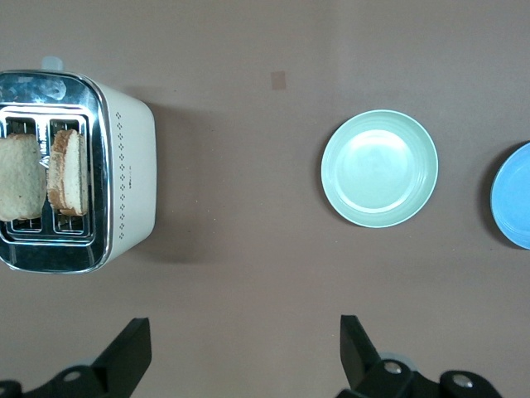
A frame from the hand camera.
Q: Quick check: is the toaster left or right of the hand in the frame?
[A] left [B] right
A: [A] left
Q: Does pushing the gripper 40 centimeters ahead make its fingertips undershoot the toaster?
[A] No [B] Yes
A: [A] No
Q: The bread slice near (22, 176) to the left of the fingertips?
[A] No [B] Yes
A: [B] Yes
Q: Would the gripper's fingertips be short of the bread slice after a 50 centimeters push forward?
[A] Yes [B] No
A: [B] No
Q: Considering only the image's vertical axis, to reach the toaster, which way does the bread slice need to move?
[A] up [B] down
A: [A] up
